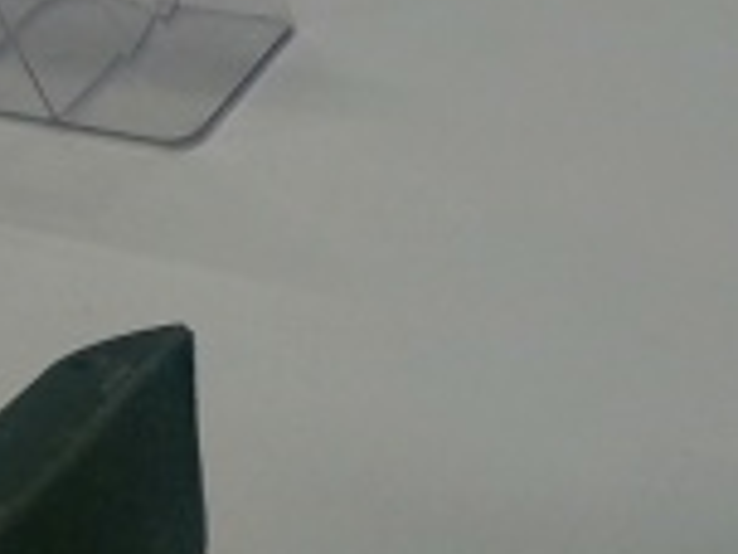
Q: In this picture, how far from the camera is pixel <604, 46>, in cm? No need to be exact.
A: 28 cm
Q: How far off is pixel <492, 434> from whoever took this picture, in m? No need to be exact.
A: 0.20 m
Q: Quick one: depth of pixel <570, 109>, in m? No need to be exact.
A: 0.26 m
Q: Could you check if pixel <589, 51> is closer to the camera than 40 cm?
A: yep
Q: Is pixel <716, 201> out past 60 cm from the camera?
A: nope
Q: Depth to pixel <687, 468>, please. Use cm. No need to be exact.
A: 19 cm
